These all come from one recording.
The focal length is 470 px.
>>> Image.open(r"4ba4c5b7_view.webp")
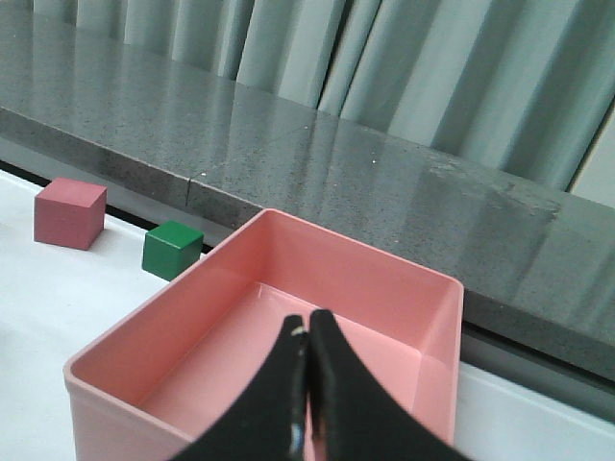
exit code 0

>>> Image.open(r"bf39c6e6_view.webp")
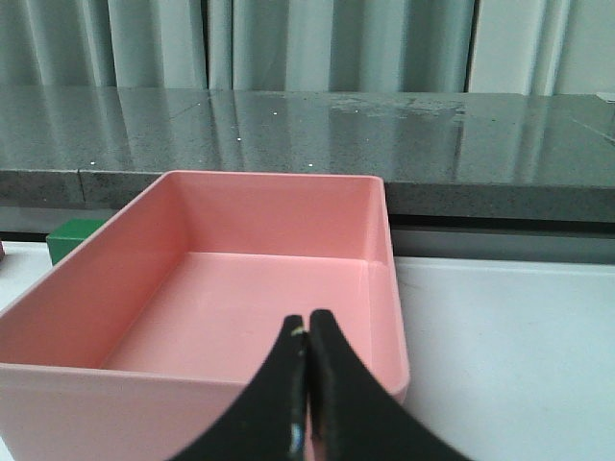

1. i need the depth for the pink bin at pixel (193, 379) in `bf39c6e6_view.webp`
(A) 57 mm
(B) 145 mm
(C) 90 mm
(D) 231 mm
(D)
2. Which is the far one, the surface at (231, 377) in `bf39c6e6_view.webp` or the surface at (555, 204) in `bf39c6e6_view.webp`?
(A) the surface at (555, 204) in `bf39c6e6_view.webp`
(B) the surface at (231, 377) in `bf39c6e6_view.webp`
(A)
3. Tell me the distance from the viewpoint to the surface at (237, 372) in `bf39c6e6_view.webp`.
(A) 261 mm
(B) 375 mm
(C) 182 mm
(B)
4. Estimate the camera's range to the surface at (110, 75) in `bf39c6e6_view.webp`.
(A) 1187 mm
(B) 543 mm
(A)
